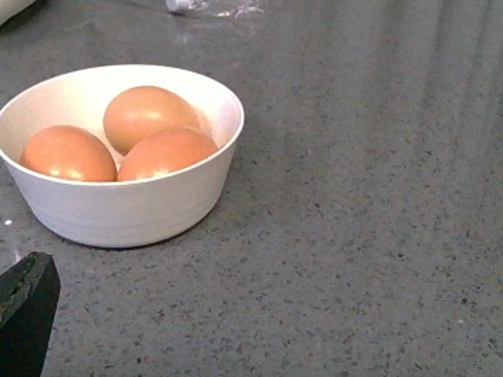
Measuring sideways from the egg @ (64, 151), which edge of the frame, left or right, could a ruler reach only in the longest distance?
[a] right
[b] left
a
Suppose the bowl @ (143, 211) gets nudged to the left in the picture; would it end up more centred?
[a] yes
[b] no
b
